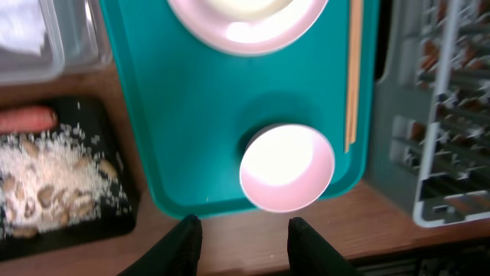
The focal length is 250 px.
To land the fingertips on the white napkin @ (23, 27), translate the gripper 9 in to the left, 2 in up and 8 in forward.
